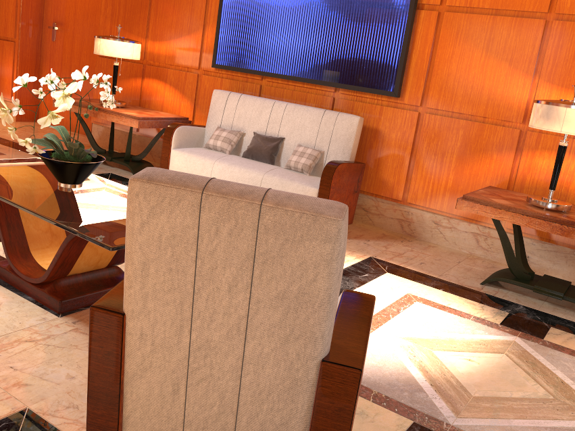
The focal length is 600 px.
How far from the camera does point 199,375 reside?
1589 millimetres

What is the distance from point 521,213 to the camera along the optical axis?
3.75m

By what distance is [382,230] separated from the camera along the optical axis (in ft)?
17.1

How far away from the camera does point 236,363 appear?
155 centimetres

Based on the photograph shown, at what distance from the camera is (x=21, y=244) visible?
3034 mm

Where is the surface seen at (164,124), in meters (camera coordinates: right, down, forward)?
(-1.18, -0.87, 5.68)

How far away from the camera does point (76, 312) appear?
280cm

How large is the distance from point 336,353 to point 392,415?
0.99 meters

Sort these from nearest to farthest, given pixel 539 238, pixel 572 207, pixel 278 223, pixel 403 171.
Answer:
1. pixel 278 223
2. pixel 572 207
3. pixel 539 238
4. pixel 403 171

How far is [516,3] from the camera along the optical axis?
14.4ft

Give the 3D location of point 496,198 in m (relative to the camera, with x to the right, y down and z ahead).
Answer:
(1.38, -0.12, 4.00)

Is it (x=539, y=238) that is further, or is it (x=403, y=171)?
(x=403, y=171)

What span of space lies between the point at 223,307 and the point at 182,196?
0.30 m

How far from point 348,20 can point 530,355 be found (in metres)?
3.14

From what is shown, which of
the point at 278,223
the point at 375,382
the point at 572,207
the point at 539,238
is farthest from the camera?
the point at 539,238

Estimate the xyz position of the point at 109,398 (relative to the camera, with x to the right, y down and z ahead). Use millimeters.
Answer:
(-494, 507, 1669)

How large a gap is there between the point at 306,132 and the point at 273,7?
1272 millimetres

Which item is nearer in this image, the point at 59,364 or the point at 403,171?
the point at 59,364

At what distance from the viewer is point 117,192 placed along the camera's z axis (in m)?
3.10

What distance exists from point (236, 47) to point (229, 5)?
16.4 inches

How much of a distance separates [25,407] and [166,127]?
3969 mm

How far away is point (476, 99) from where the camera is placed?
4.64 metres
